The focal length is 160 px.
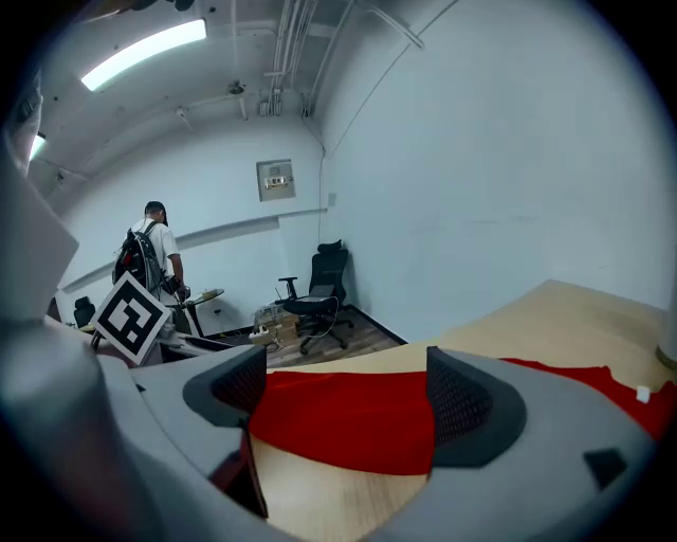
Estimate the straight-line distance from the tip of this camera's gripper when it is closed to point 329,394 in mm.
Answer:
137

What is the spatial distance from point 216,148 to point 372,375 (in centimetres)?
268.5

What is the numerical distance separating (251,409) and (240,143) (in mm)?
2592

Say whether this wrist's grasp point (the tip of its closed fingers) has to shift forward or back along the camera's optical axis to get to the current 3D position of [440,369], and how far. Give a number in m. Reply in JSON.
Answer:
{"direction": "back", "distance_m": 0.029}

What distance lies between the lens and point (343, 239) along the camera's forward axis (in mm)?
1990

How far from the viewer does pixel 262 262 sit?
1.92 metres

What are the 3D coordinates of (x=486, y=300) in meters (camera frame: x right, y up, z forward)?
(0.675, -0.138, 0.583)

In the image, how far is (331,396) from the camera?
7.05 inches

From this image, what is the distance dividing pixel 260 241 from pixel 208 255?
69.7cm

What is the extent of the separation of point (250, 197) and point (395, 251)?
1777 millimetres

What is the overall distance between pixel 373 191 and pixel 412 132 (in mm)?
533

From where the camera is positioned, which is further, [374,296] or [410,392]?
[374,296]

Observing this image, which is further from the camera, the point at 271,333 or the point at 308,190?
the point at 308,190

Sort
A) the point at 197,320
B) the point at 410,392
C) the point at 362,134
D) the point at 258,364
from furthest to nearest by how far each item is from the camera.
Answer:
the point at 197,320, the point at 362,134, the point at 410,392, the point at 258,364

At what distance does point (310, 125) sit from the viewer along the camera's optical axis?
1.79m

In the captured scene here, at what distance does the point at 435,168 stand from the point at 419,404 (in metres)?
0.94

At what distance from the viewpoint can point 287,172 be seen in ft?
5.96

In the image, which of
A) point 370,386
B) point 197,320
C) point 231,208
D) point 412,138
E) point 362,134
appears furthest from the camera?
point 231,208

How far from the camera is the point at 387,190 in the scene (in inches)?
41.51

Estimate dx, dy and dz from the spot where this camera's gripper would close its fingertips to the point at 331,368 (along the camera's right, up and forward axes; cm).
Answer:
(-0.8, -11.4, 13.9)

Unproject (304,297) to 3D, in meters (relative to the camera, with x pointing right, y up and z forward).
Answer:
(-0.388, -0.298, 1.682)

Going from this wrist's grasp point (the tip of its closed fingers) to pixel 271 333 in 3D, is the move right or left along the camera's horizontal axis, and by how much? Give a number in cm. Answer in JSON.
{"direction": "left", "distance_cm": 77.9}

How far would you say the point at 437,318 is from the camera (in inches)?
35.09

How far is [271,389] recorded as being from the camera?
18.8cm

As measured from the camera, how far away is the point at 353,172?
1.38 meters

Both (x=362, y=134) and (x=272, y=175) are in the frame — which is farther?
(x=272, y=175)

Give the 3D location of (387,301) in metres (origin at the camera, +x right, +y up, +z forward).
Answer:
(0.423, -0.275, 1.379)
